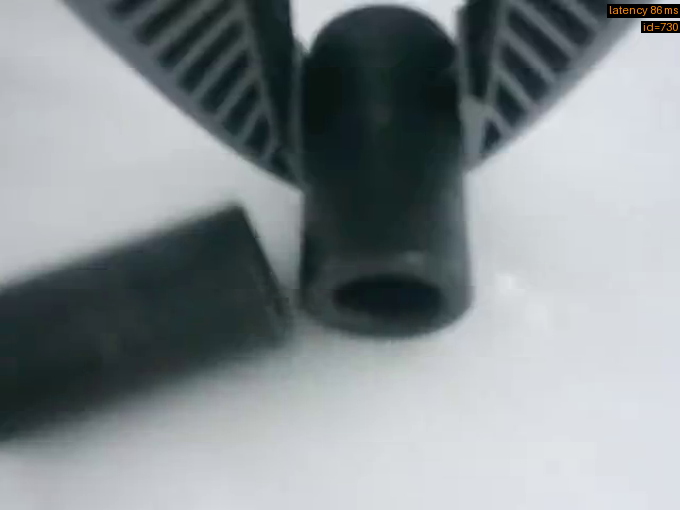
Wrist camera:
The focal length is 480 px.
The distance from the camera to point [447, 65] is 9.6 cm.
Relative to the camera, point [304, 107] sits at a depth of 10.0 cm.
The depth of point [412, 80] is 9.2 cm.
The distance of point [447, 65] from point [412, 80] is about 1.0 cm.
